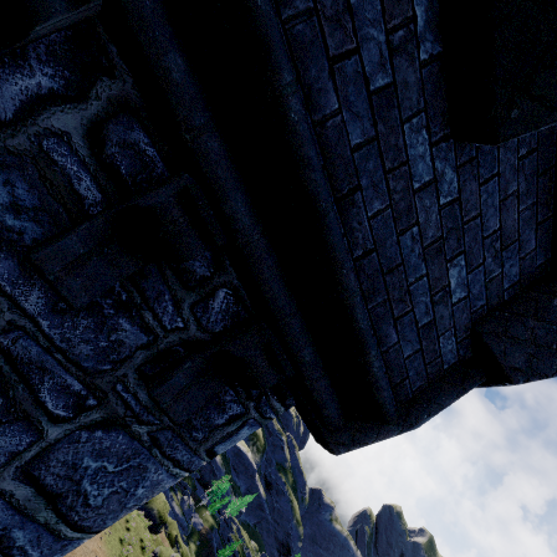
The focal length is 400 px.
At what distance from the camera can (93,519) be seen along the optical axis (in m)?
2.76

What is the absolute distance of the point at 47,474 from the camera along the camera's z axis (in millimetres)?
2484

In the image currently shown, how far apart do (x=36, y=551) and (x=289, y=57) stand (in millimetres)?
3435

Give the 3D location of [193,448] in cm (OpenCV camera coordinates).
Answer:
(-64, 128, 289)

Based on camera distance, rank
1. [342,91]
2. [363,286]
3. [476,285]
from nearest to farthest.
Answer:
[342,91] < [363,286] < [476,285]

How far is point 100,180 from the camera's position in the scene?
2.04 meters

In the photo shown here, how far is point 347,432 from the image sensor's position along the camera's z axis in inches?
111

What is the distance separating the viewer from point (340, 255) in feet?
6.88

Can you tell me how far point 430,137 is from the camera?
2.13 metres

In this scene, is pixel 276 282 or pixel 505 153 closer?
pixel 276 282

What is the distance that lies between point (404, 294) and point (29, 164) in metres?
2.09

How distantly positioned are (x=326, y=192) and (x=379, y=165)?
35cm

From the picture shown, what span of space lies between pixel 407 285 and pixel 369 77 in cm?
117

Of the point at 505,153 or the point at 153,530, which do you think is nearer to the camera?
the point at 505,153

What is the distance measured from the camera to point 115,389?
2.46 meters

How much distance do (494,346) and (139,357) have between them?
8.07 ft

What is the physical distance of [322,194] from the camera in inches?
75.9

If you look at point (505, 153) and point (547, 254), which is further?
point (547, 254)

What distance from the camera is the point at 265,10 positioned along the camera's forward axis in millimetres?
1568

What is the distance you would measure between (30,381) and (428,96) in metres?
2.59

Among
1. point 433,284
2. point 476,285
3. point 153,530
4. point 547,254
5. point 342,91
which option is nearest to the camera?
point 342,91

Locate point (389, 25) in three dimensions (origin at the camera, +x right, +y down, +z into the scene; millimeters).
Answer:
(485, -1075, 1836)

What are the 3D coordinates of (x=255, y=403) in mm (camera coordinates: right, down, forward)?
(-172, 967, 2968)
